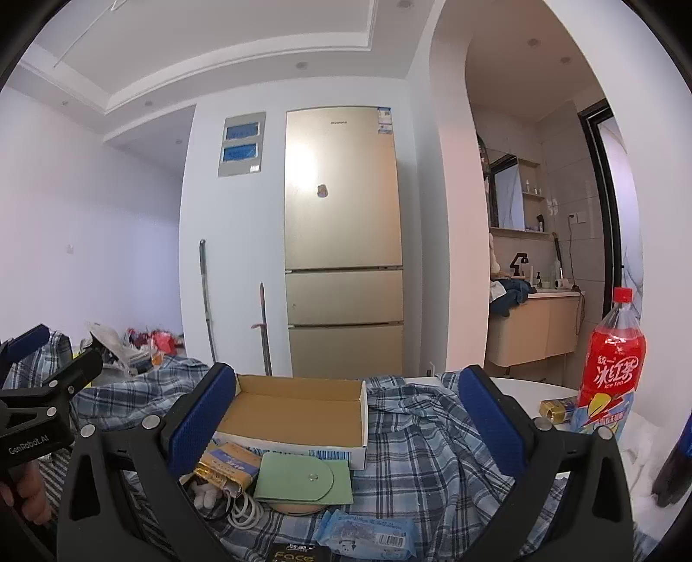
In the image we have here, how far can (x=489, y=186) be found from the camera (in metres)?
1.703

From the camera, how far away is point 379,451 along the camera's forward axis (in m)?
0.301

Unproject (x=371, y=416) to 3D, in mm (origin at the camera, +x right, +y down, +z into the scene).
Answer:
(42, 206, 393)

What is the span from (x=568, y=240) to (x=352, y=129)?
1759mm

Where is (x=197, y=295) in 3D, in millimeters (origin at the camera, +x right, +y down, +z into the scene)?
(-1045, 51, 1681)

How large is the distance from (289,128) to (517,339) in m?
1.644

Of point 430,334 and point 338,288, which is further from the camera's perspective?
point 430,334

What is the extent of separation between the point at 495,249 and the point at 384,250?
3.305 ft

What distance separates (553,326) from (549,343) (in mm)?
109

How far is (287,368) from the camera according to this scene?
1.718m

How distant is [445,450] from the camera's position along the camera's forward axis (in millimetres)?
268

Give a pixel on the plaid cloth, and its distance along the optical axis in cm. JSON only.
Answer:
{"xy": [424, 437], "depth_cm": 31.9}

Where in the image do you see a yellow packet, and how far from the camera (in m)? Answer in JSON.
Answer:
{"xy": [229, 464], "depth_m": 0.208}

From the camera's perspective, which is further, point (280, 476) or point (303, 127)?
point (303, 127)

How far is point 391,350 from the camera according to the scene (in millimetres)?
1181

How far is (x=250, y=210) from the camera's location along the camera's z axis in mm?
1640

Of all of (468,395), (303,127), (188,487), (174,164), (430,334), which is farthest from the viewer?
(174,164)

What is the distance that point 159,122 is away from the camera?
171.0 centimetres

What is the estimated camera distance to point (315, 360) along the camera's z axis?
1.191 meters
